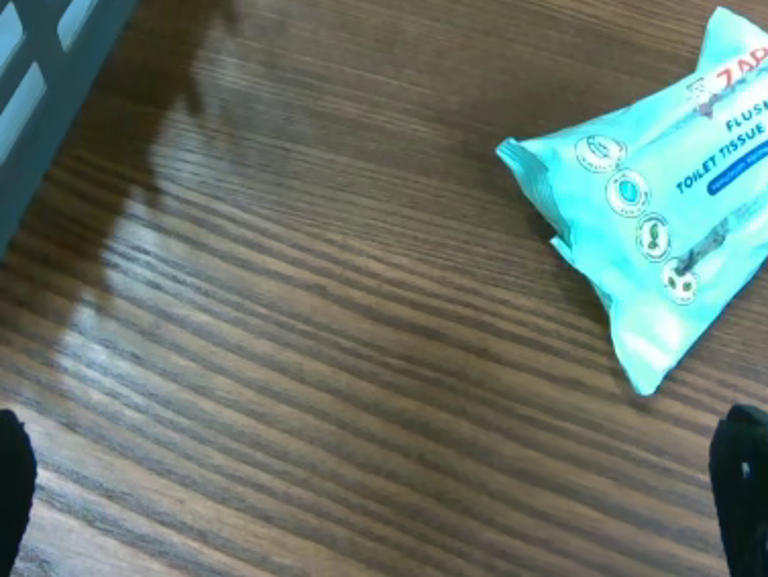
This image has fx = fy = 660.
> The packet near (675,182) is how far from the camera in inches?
7.8 inches
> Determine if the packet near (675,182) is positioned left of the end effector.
no
